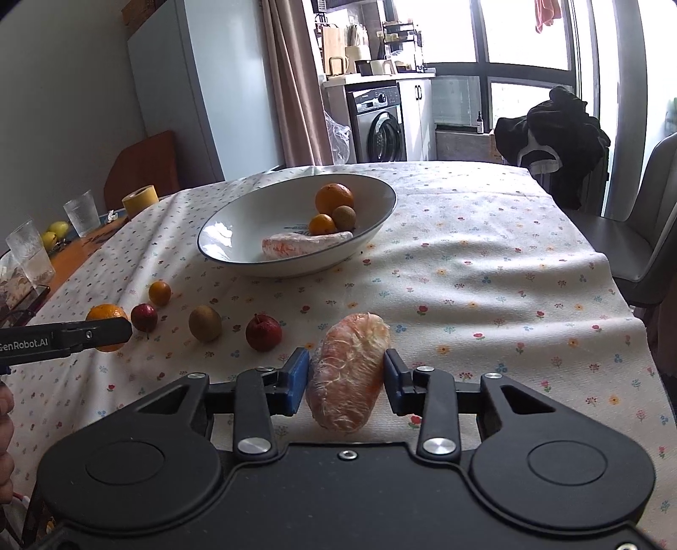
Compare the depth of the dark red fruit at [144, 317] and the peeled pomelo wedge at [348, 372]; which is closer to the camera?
peeled pomelo wedge
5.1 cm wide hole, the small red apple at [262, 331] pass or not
Yes
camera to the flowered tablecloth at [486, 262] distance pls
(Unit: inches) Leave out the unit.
10.1
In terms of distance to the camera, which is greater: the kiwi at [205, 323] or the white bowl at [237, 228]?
white bowl
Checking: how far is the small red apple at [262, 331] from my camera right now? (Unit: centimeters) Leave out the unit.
20.9
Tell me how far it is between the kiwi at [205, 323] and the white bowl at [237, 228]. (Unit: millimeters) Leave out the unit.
164
